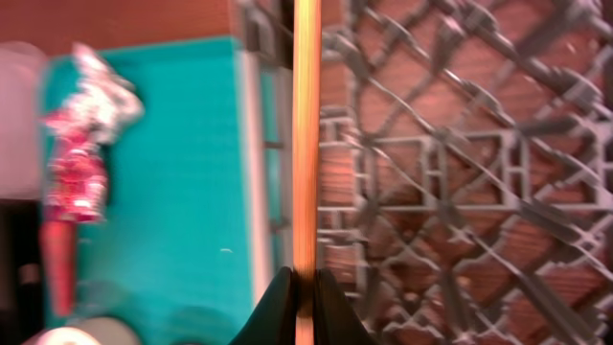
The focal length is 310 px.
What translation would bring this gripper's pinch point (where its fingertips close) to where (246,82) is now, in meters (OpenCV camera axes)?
(-0.032, -0.085, 0.082)

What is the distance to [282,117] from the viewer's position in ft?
0.667

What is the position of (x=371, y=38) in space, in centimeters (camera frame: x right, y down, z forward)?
(5.3, -10.4, 24.3)

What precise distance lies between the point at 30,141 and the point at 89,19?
0.562 feet

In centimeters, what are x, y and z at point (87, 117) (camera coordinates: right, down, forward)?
(-20.1, -5.0, 28.6)

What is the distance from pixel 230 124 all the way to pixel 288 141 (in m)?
0.106

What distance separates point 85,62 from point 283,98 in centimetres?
23.6

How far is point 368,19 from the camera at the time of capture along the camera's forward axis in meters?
0.243

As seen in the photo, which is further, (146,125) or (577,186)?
(146,125)

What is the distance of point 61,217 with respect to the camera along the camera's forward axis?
0.339 m

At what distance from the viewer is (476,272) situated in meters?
0.230

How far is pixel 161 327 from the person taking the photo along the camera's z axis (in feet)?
1.113

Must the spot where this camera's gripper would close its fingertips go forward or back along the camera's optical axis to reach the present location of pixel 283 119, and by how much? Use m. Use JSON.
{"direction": "forward", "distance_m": 0.110}

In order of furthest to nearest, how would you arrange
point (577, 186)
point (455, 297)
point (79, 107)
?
point (79, 107)
point (455, 297)
point (577, 186)

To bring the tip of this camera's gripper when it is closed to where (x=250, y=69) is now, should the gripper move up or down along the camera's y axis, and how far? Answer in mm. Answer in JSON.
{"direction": "up", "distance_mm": 92}

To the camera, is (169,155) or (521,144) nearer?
(521,144)

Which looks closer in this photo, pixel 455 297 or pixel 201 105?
pixel 455 297

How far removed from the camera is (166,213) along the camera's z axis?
0.327 metres

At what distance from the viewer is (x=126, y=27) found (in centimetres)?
33.1

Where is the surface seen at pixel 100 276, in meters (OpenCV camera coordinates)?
(-0.241, 0.124, 0.364)

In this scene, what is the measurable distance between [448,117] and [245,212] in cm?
19.2

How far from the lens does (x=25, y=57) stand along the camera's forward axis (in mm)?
366

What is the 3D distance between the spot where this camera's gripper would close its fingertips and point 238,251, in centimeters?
22.0

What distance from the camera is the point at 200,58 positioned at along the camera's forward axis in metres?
0.301

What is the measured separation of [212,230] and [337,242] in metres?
0.130

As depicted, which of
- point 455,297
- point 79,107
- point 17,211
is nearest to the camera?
point 455,297

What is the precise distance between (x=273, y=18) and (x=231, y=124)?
4.68 inches
